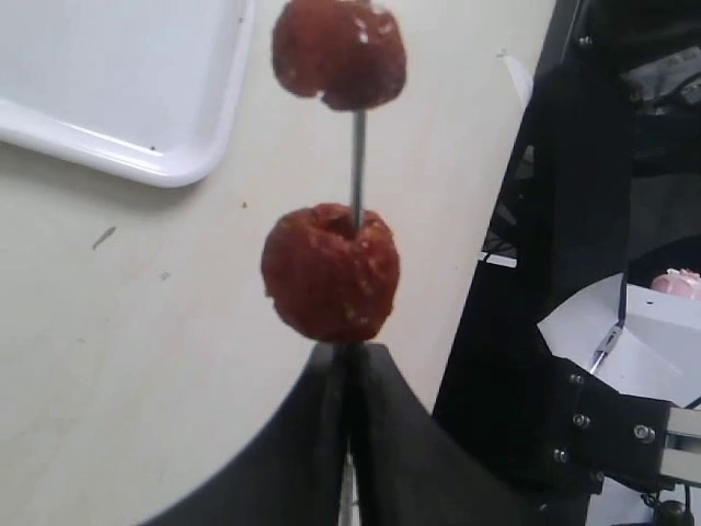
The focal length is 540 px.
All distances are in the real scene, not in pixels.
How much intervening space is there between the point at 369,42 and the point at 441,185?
0.277m

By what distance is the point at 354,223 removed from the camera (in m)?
0.101

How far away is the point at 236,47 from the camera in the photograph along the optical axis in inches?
11.38

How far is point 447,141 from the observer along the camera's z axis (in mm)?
369

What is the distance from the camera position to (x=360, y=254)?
9.7 cm

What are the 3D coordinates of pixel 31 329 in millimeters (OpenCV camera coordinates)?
(-132, 38, 228)

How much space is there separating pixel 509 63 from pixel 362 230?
0.359 metres

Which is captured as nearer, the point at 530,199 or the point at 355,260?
the point at 355,260

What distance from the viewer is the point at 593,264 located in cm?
52.5

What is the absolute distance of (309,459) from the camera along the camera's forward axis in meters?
0.072

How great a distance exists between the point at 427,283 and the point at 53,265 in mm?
212

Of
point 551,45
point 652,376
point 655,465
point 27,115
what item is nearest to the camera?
point 27,115

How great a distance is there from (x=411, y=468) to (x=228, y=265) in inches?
8.55

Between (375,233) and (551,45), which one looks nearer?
(375,233)

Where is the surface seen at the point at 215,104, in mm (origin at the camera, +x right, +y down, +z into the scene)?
(-68, -69, 279)

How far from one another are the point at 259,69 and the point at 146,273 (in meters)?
0.126

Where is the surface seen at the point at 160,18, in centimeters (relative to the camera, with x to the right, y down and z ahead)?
(-9.3, -10.9, 27.0)

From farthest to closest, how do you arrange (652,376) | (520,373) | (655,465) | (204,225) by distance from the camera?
(652,376)
(520,373)
(655,465)
(204,225)

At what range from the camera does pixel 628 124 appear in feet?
1.533

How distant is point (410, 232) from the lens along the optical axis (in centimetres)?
34.4

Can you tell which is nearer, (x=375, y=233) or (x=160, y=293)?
(x=375, y=233)

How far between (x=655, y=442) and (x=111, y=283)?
31.1cm

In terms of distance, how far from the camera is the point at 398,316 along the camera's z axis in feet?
1.088
